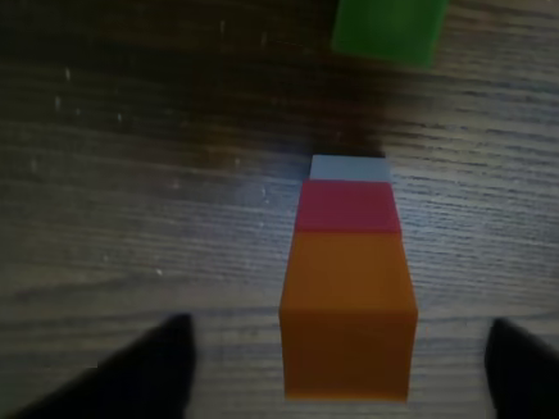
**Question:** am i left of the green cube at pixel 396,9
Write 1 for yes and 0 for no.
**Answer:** 1

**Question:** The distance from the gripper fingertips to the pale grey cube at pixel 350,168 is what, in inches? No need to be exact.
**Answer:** 2 in

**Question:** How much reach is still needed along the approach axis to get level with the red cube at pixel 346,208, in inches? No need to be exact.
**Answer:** 1 in

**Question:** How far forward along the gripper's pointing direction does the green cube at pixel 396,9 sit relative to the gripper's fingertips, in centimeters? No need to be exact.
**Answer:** 4 cm

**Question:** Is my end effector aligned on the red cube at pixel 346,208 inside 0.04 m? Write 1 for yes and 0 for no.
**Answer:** 1

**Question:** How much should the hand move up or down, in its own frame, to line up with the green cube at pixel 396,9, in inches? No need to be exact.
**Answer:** up 3 in

